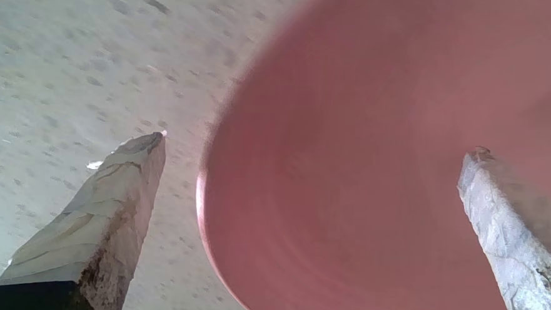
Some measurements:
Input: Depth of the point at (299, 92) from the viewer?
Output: around 0.128m
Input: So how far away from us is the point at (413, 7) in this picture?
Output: around 0.111m
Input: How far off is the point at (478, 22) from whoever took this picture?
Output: around 0.114m
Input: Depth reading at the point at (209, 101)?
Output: around 0.131m
